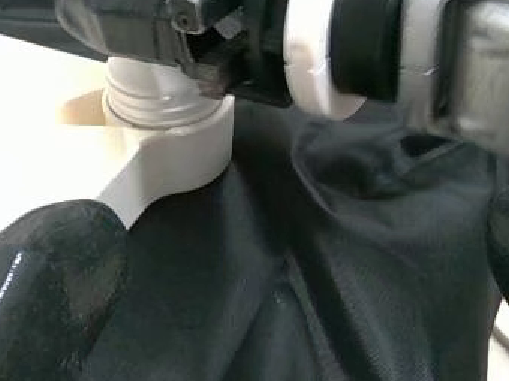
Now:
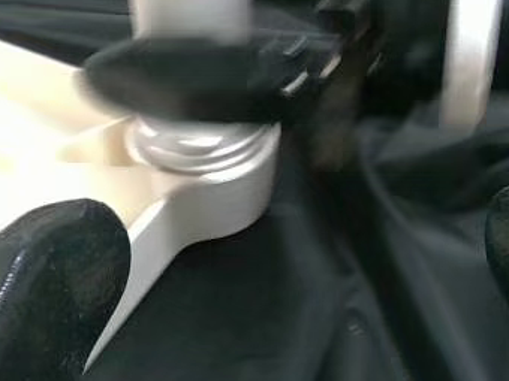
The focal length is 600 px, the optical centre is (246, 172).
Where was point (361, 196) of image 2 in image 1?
[294, 185]
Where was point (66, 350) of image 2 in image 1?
on the gripper
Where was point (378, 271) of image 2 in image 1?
[304, 250]
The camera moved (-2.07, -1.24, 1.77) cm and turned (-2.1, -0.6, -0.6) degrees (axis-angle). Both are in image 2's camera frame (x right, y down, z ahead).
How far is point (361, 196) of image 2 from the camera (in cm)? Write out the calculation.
In image 1: (294, 185)
Lens distortion: small
With the camera's turn undone = (294, 185) rotated by (2.1, 0.6, 0.6) degrees = (300, 164)
Disparity in x = 300 - 361 = -61 px
Pixels from centre = 300 - 246 = 54 px
Depth = (focal length * move right - pixels from centre * move ahead) / disparity = (600 * (-2.07) - 54 * 1.77) / (-61) = (-1242 - 95.58) / (-61) = -1337.58 / (-61) = 21.9 cm
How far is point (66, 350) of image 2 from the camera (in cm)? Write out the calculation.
In image 1: it moves with the camera, so can't triangulate
Depth ~ 7.7 cm
